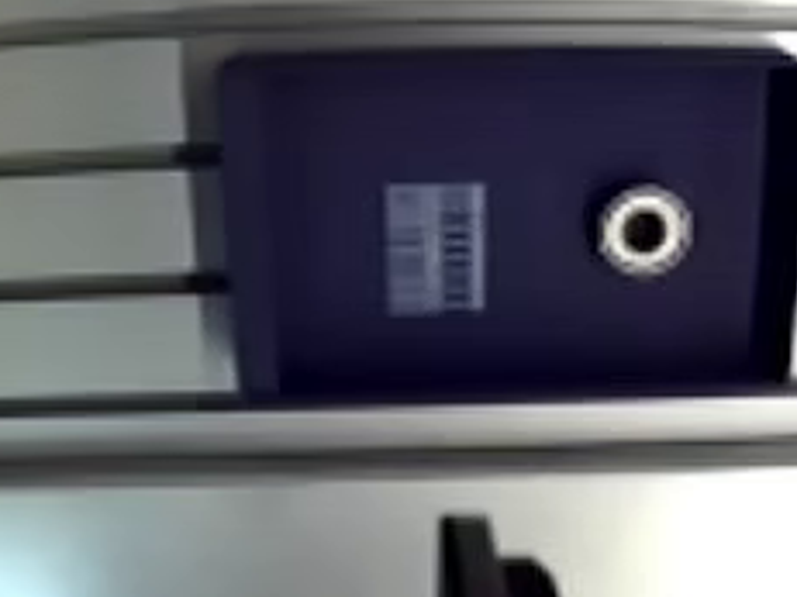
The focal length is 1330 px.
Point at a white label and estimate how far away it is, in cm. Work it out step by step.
Pixel: (439, 229)
Opposite edges: (434, 184), (434, 315)
Size in the image = 315 - 184 = 131 px
True size ~ 5.0 cm
Depth = focal length * true size / size in the image = 1330 * 5.0 / 131 = 50.8 cm
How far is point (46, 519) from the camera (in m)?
0.532
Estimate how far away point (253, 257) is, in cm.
46.8
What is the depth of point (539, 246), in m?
0.489
